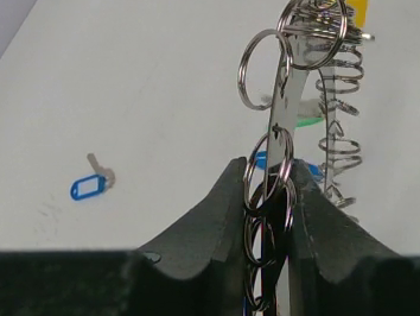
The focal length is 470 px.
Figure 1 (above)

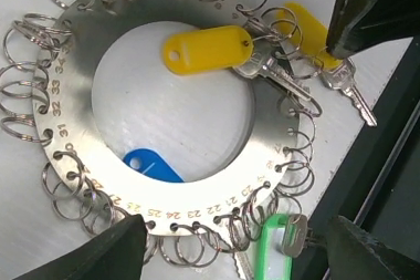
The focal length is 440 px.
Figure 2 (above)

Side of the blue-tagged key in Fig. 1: left.
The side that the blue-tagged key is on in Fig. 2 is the left.
